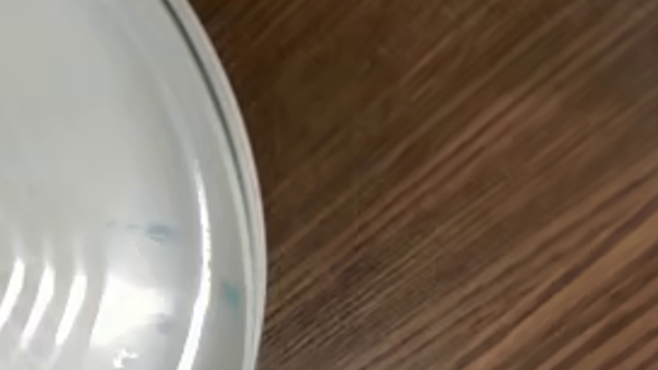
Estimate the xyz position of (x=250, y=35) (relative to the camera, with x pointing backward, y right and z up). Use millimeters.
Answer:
(-154, -16, 30)

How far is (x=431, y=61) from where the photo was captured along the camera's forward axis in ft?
0.501

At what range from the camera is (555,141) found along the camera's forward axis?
6.09 inches

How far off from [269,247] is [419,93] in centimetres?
4.4

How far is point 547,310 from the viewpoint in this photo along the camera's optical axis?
163mm

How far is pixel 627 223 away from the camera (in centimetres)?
15.8

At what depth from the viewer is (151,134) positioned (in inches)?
5.99

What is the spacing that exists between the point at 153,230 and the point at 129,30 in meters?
0.041

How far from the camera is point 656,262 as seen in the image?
159mm

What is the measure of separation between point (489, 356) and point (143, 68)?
90 millimetres

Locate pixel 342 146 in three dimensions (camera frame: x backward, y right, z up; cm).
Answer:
(-15.8, 0.2, 0.8)

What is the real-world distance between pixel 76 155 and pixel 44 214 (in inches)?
0.59

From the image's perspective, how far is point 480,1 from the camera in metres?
0.149

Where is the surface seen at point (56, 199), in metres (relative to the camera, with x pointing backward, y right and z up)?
(-0.157, -0.056, -0.003)

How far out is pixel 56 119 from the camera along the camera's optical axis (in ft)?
0.500

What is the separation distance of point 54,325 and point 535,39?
0.114 meters

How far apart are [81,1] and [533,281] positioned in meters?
0.104

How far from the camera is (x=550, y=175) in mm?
156
